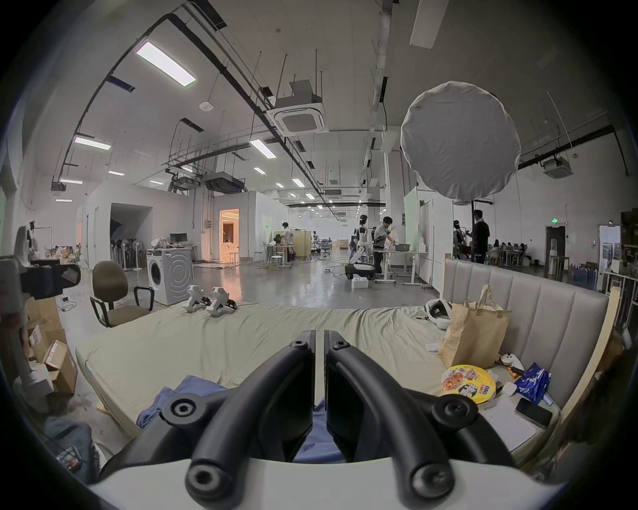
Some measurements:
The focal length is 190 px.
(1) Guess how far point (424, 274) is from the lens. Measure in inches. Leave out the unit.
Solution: 149.7
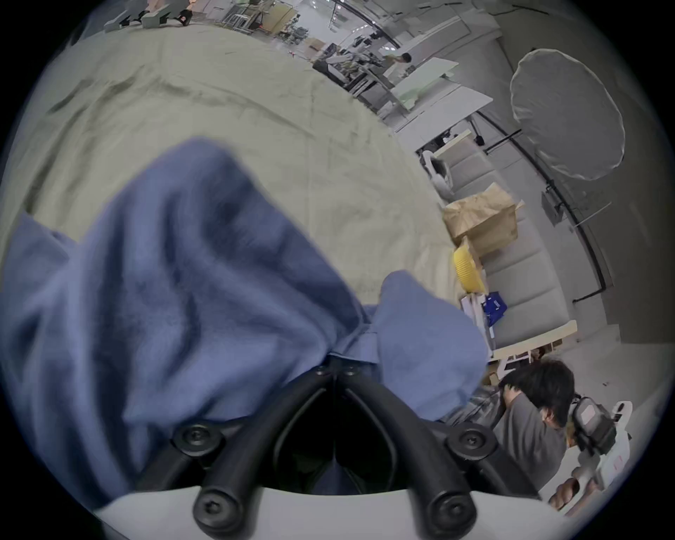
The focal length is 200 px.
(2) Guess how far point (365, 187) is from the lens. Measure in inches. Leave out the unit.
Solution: 10.6
